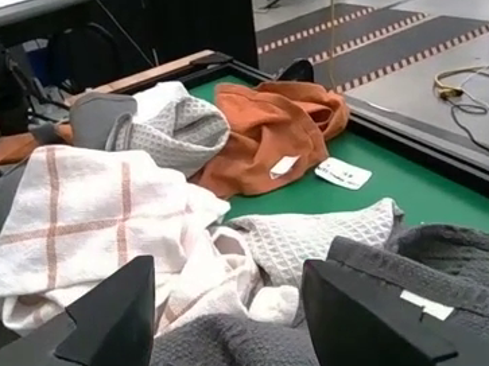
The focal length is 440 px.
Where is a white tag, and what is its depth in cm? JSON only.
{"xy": [344, 175], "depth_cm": 45.2}
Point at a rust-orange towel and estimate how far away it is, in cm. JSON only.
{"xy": [287, 116], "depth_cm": 47.4}
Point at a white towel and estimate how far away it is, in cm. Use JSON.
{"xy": [108, 209], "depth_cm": 32.1}
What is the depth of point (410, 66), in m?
2.72
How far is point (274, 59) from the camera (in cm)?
329.1
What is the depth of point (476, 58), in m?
2.62
